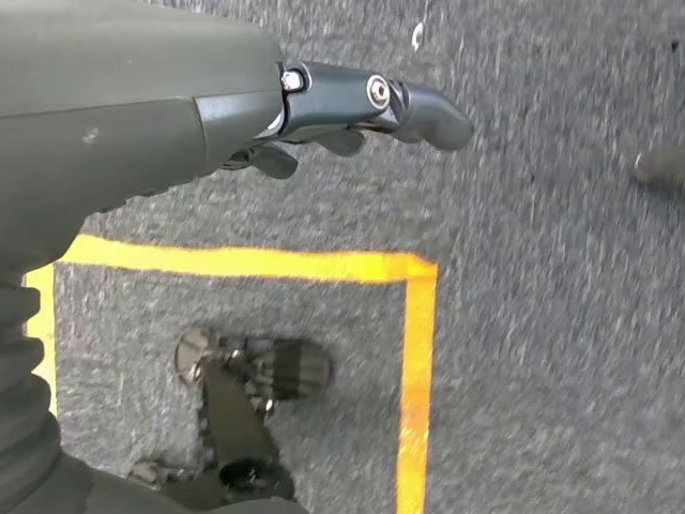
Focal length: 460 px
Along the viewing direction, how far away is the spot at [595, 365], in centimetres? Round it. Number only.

47

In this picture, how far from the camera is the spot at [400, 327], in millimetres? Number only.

491

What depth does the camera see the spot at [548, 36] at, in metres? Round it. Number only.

0.43

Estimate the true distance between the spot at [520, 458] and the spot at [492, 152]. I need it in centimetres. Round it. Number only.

33

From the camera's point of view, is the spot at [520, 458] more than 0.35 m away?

yes

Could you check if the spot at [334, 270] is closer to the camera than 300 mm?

no

